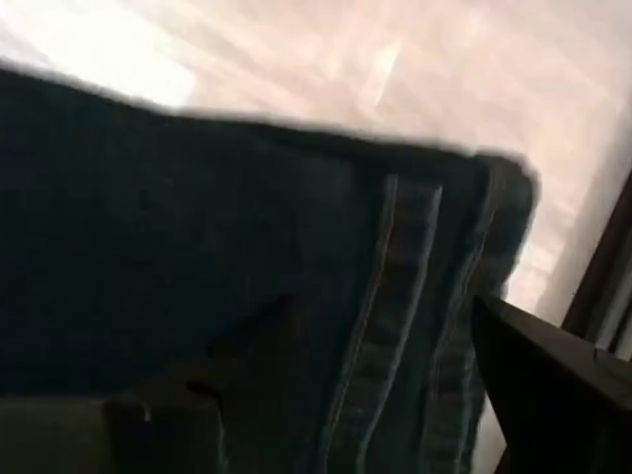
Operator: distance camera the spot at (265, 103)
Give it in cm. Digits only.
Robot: 14
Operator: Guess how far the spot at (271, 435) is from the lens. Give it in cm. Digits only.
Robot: 8
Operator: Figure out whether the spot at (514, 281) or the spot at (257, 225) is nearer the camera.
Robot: spot at (257, 225)
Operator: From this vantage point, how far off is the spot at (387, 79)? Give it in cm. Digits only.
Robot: 15
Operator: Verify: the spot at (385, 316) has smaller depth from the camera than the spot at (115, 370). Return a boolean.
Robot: False
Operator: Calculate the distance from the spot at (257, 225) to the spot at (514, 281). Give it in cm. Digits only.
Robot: 11
